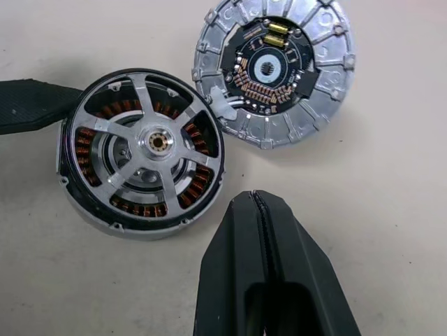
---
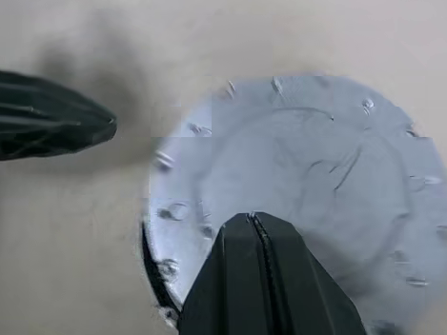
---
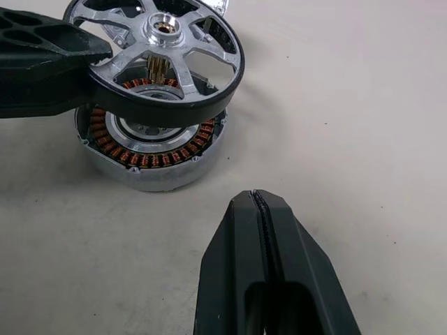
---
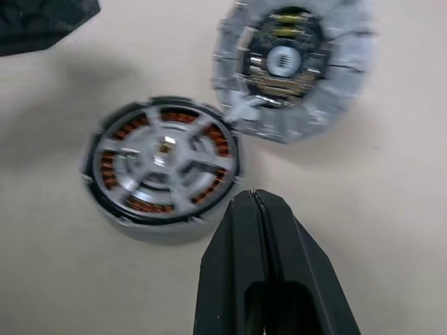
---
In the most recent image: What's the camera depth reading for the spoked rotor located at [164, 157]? Close to 16 centimetres.
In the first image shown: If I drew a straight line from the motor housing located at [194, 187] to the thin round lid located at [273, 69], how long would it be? roughly 8 centimetres
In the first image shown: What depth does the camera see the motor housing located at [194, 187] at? Somewhere near 15 centimetres.
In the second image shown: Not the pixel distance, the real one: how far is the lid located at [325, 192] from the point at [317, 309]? ~5 centimetres
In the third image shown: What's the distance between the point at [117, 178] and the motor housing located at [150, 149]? Roughly 3 centimetres in a straight line.
